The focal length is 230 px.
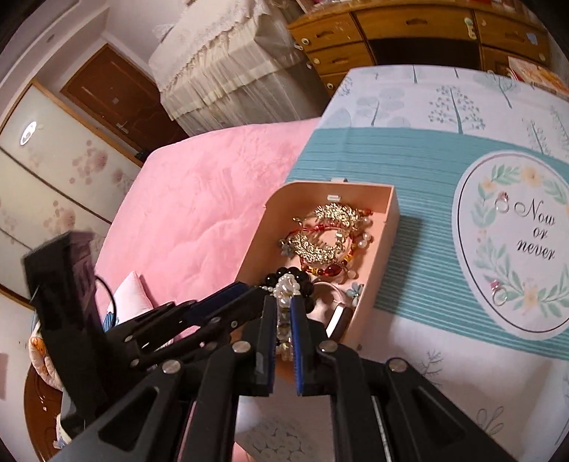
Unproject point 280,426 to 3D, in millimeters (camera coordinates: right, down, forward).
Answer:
(-4, 195, 164)

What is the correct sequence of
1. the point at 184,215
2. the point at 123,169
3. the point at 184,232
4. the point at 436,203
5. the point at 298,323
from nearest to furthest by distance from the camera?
the point at 298,323 < the point at 436,203 < the point at 184,232 < the point at 184,215 < the point at 123,169

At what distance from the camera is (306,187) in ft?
0.76

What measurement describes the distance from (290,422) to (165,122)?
3.39 meters

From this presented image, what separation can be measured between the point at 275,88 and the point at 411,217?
118.7 centimetres

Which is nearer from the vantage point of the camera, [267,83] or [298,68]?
[298,68]

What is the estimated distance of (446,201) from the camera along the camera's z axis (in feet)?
0.60

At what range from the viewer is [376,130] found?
272 millimetres

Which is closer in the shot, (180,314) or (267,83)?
(180,314)

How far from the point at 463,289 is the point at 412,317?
0.173ft

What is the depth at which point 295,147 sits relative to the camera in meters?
0.55

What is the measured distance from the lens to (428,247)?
17.7 centimetres

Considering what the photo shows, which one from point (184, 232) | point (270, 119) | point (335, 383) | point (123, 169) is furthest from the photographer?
point (123, 169)

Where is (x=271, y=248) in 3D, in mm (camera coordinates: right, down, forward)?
(-15, 20, 253)

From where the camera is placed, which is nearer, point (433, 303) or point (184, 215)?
point (433, 303)

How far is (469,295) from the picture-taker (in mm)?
137

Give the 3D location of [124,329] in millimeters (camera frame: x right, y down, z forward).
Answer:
(-128, 77, 135)

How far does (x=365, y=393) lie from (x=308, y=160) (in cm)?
30.1

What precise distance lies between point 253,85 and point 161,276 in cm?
112.7

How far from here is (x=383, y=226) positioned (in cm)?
16.0

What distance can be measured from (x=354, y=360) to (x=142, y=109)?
3383mm

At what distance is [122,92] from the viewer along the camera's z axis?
1.98 m

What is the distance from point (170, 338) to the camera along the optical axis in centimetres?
15.0
